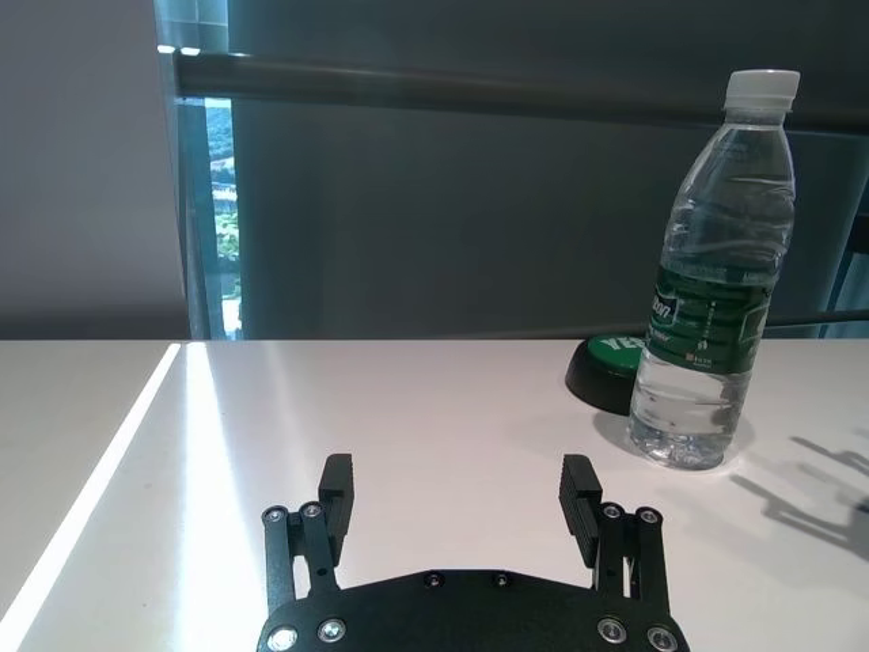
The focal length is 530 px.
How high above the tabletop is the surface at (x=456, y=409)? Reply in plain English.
Its height is 0.0 cm.
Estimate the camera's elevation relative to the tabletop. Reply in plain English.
It's 18.9 cm up.
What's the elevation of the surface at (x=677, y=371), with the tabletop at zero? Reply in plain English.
It's 6.3 cm up.
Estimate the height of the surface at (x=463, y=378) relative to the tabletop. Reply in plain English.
Its height is 0.0 cm.
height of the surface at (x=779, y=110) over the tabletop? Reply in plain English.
It's 20.3 cm up.
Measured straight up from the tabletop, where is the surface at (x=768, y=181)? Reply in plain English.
It's 17.0 cm up.
